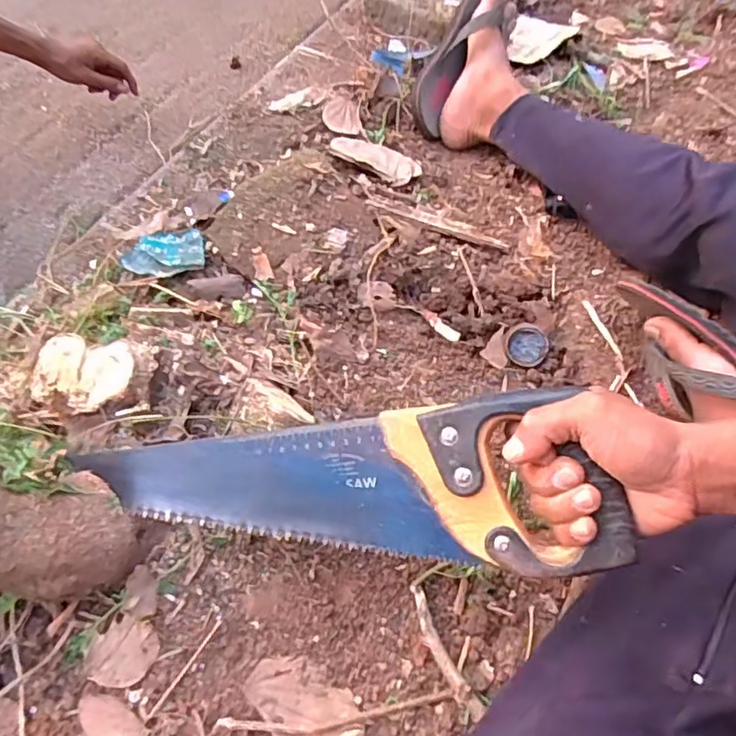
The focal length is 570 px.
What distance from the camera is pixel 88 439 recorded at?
0.48 m

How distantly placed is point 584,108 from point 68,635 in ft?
2.60

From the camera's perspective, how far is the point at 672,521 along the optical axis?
32.2 centimetres

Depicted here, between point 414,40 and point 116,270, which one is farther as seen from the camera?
point 414,40

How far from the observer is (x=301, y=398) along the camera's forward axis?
0.51 meters

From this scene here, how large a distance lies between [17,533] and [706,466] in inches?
16.18

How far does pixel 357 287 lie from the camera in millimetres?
590

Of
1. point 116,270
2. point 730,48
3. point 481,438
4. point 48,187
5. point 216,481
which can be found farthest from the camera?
point 48,187

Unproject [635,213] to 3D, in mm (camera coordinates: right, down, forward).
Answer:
(258, -149, 556)

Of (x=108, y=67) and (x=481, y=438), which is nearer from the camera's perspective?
(x=481, y=438)

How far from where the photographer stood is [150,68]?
1034 mm

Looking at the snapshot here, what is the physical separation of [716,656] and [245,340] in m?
0.44

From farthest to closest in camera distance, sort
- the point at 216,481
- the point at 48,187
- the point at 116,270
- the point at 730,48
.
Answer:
1. the point at 48,187
2. the point at 730,48
3. the point at 116,270
4. the point at 216,481

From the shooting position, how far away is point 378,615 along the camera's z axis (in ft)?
1.43

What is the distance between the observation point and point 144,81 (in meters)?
1.00

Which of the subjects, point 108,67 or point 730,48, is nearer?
point 730,48

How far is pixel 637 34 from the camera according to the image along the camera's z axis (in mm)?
831

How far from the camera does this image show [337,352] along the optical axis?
543 mm

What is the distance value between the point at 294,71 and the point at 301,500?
2.214 ft

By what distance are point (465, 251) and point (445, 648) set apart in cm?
38.5

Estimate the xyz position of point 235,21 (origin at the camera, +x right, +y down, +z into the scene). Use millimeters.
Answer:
(-259, -673, 1117)

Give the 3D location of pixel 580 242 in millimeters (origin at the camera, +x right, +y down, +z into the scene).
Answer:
(229, -135, 619)

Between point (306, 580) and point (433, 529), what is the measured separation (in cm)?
13.1
